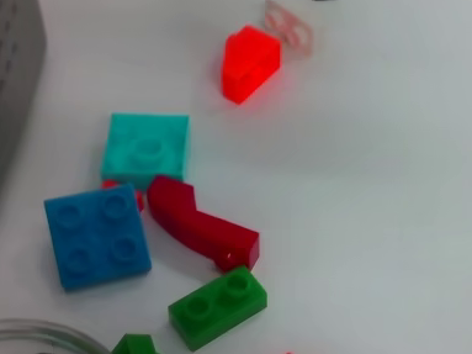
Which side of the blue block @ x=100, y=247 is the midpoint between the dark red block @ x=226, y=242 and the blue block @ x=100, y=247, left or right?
right
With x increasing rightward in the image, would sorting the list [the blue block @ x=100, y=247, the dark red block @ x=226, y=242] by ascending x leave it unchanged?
yes
